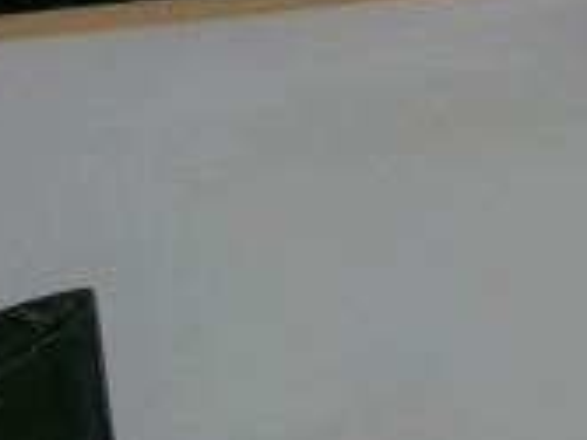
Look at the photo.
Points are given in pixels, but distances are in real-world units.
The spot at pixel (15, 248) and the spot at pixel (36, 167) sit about 5.1cm from each other.
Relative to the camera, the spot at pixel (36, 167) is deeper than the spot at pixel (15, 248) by 4.2cm.
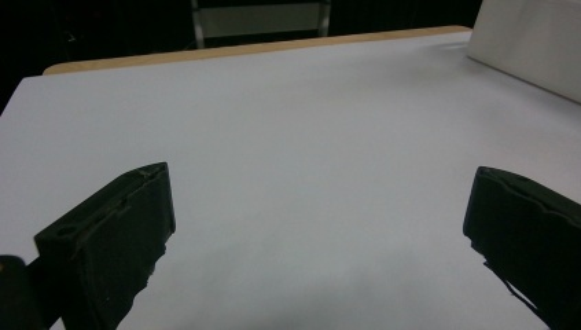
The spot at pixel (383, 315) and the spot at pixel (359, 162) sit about 12.1cm from each other.
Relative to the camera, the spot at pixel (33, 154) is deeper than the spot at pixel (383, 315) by 8.3cm.
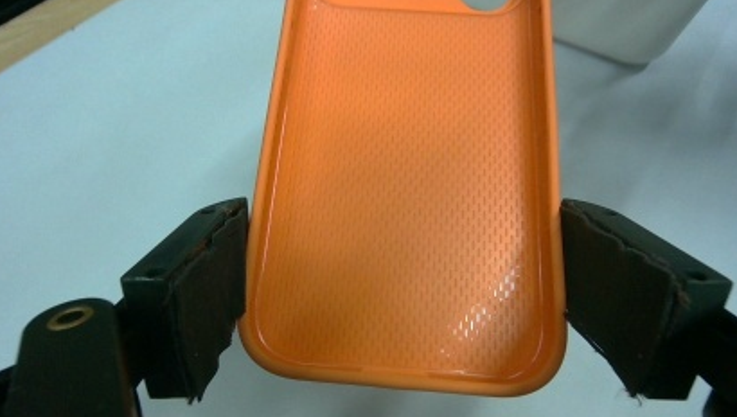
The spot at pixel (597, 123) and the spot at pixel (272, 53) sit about 21.2cm from each other.
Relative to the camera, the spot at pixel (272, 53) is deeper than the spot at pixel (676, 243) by 7.9cm.
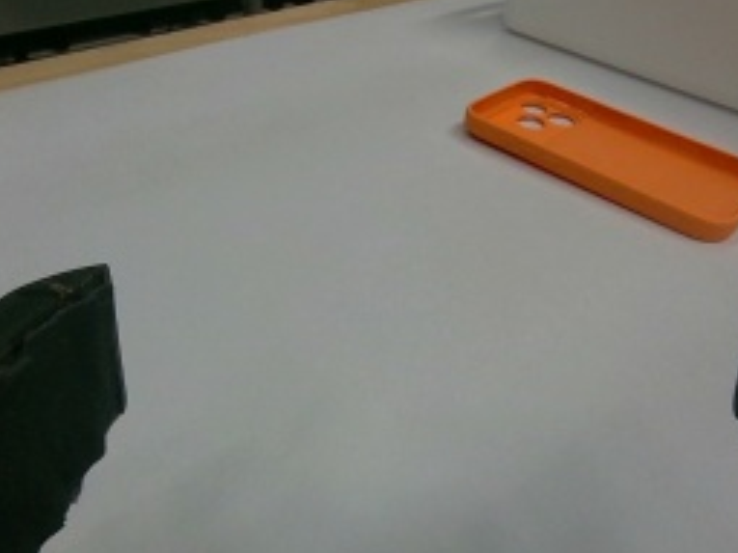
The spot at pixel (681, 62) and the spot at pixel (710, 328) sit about 23.5cm from each other.
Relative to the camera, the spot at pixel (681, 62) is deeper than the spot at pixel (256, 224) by 11.7cm.
